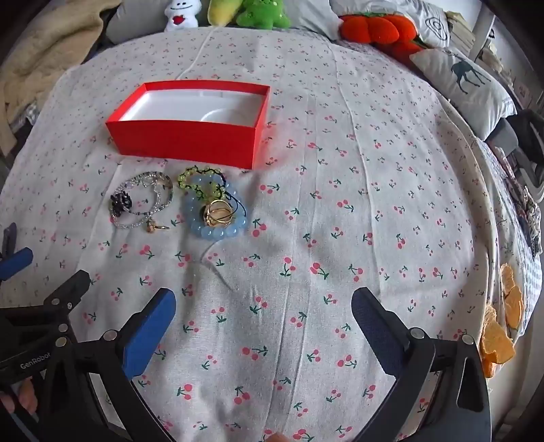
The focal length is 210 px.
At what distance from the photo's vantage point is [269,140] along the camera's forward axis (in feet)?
0.770

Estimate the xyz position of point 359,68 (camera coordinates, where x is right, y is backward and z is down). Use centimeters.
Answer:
(21.5, -33.8, -37.0)

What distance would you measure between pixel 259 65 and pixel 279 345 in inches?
17.05

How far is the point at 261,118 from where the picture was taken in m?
0.187

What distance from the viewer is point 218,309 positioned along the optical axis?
149mm

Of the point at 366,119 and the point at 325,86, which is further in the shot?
the point at 325,86

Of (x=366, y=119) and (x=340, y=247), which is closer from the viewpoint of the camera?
(x=340, y=247)

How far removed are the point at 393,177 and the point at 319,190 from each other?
0.381 feet

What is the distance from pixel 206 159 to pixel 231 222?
7.9 cm

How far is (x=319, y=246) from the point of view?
0.185 metres

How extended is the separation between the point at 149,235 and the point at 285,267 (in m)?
0.128

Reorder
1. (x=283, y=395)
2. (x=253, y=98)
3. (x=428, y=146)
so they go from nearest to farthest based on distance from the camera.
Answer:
(x=283, y=395) → (x=253, y=98) → (x=428, y=146)

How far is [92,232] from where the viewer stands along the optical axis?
165 mm

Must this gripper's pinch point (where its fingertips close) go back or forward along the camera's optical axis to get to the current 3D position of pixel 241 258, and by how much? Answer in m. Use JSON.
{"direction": "forward", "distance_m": 0.040}

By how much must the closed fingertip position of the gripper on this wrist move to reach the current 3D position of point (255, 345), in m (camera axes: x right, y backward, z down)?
(-0.009, -0.010, 0.050)

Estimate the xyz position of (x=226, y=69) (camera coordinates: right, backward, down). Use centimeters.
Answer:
(-7.2, -29.3, -29.0)

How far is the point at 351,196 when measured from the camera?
0.209 m

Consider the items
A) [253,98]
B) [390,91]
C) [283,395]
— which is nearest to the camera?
[283,395]

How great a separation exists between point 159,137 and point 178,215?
8.7 cm

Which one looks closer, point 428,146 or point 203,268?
point 203,268

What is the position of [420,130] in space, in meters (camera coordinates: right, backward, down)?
(0.304, -0.291, -0.195)

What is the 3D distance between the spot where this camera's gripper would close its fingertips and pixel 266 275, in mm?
33

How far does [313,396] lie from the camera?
121mm

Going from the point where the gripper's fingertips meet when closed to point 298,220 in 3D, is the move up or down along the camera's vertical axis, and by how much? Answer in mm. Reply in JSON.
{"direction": "up", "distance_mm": 45}

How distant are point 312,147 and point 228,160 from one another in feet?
0.337

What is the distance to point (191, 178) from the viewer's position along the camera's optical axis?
0.200 meters

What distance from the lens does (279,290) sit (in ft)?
0.515
